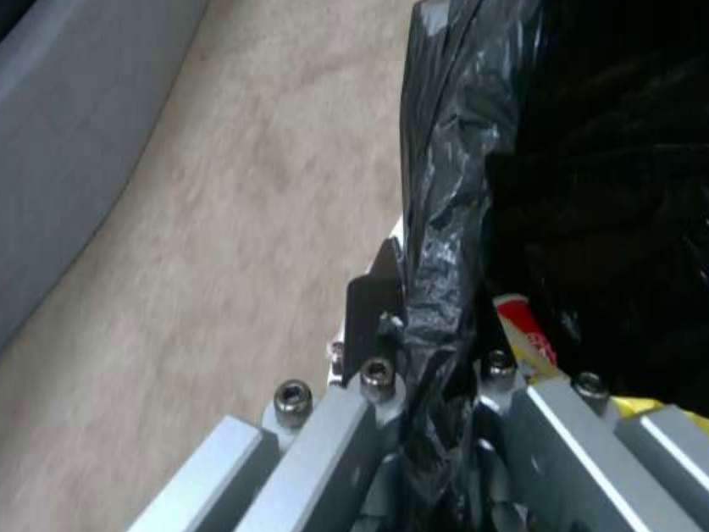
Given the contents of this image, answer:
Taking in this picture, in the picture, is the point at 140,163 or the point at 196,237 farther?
the point at 140,163

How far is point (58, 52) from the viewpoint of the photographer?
0.477m

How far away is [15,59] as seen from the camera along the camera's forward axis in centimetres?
44.7

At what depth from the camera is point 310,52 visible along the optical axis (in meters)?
0.671

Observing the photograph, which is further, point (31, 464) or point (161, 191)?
point (161, 191)

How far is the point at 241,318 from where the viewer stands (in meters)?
0.492

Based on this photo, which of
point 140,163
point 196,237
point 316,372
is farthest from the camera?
point 140,163

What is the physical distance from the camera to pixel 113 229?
1.898 feet

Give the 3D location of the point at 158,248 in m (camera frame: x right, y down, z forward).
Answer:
(-0.259, -0.017, 0.553)

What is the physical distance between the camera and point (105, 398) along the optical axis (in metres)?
0.474

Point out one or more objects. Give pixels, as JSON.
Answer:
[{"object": "liner", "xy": [447, 220]}]

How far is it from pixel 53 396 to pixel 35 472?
0.212ft

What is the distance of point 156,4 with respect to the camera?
0.621 meters

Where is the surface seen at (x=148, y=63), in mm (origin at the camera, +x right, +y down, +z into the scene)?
(-303, -223, 615)

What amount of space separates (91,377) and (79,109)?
0.246m

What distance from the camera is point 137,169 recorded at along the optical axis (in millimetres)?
620

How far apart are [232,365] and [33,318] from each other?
0.287m

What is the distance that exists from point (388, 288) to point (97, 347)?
0.499 metres
